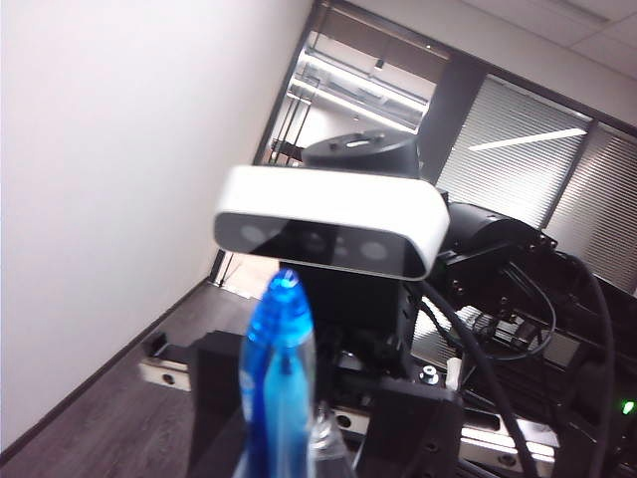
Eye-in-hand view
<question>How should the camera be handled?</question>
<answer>Hold it by its casing and avoid touching the lenses.</answer>
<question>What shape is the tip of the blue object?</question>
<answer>Tapered and rounded</answer>
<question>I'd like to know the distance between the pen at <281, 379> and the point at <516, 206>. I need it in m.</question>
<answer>2.88</answer>
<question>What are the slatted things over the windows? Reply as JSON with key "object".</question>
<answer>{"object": "blinds"}</answer>
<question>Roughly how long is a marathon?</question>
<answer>A marathon is about 42.2 kilometres long.</answer>
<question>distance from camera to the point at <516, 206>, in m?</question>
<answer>2.72</answer>
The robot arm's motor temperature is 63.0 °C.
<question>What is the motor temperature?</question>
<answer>The motor temperature is 63.0 °C.</answer>
